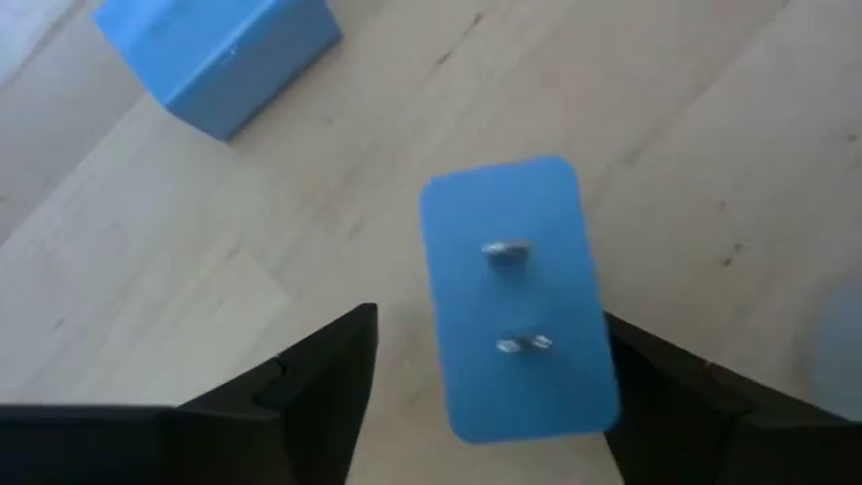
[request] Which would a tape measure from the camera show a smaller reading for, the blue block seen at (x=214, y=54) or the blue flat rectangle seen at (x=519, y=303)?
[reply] the blue flat rectangle
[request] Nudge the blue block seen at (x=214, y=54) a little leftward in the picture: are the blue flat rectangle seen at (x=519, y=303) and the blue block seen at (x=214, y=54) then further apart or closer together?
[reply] further apart
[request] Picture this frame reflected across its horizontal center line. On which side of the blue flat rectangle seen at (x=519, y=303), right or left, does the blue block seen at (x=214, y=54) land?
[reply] left
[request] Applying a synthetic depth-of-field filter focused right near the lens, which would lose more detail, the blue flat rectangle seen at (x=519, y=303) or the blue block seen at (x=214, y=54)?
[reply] the blue block
